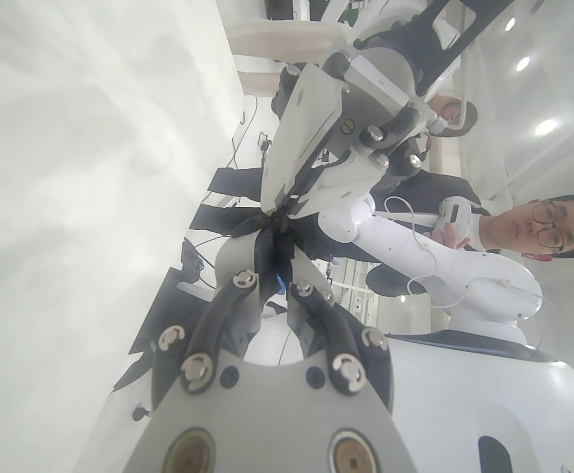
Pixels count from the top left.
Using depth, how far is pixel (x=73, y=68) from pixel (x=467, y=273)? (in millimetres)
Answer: Roughly 609 mm
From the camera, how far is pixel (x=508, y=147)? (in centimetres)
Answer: Roughly 356.3 cm
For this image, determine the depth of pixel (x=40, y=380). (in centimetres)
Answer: Roughly 21.2 cm
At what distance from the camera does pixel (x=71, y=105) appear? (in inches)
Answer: Roughly 7.7 in
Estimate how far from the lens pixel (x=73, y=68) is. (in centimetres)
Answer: Roughly 19.3 cm
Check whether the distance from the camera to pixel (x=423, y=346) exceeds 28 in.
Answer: No
